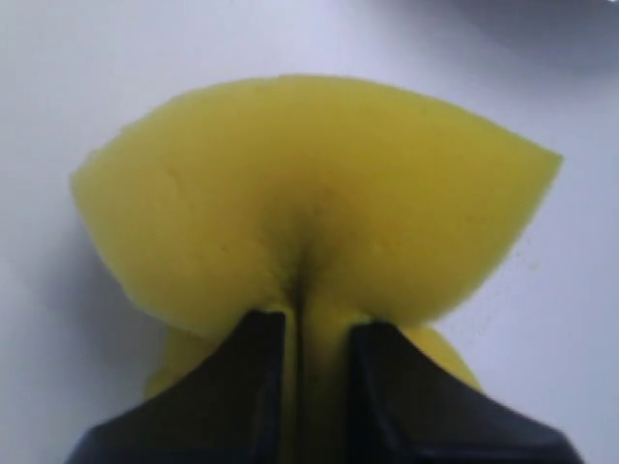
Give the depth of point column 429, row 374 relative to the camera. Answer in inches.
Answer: Approximately 3.1 in.
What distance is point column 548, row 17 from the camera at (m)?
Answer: Approximately 0.196 m.
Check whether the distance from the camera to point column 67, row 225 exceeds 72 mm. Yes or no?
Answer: Yes.
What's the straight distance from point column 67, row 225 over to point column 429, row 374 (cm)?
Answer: Approximately 11.1 cm.
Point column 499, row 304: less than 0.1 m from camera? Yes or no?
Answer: No.
